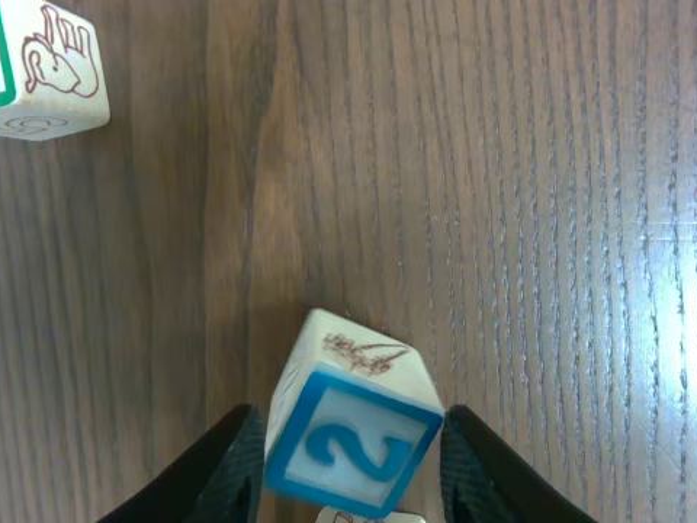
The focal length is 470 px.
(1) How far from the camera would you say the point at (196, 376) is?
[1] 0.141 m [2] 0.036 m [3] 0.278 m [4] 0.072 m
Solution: 1
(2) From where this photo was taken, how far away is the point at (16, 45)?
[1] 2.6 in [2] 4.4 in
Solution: 2
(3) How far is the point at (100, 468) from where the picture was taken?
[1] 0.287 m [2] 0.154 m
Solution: 2
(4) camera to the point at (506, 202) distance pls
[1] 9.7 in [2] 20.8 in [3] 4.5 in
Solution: 3
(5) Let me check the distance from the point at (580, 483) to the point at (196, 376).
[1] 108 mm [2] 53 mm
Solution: 1
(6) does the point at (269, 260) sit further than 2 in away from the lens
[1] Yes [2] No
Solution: 1
